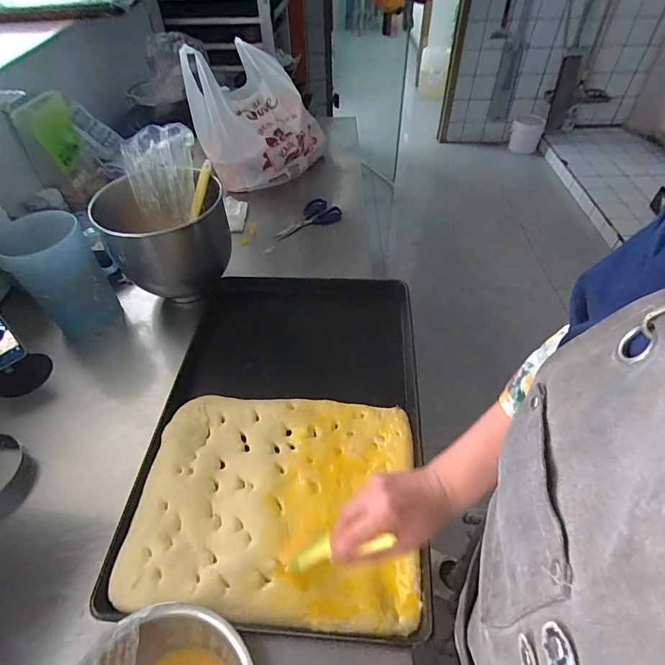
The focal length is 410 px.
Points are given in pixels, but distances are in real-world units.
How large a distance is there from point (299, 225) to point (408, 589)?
0.804m

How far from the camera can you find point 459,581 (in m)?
0.737

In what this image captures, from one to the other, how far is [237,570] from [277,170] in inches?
38.20

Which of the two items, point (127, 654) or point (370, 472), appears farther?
point (370, 472)

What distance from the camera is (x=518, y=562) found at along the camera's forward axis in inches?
9.24

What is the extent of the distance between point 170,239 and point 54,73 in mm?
748

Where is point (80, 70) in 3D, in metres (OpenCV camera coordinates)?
(-0.639, -0.664, 1.035)

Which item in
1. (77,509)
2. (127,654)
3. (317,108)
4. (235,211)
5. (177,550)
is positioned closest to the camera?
(127,654)

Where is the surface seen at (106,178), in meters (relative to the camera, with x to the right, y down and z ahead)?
(-0.537, -0.367, 0.972)

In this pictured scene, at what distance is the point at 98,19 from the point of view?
0.869 meters

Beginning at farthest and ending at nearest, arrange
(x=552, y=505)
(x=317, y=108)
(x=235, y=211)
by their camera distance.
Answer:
1. (x=317, y=108)
2. (x=235, y=211)
3. (x=552, y=505)

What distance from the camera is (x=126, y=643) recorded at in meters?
0.415

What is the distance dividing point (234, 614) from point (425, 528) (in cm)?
25.6

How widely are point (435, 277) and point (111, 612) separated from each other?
216.2 centimetres

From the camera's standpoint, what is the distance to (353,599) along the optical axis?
483mm

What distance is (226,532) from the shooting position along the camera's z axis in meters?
0.533

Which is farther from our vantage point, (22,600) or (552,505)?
(22,600)

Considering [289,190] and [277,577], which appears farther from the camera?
[289,190]

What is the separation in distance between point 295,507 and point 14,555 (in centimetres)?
37.8

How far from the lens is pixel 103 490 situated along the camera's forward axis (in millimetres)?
596

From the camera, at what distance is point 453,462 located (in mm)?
417

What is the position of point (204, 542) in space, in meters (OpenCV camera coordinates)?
(-0.164, 0.270, 0.525)

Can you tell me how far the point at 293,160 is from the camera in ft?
3.780
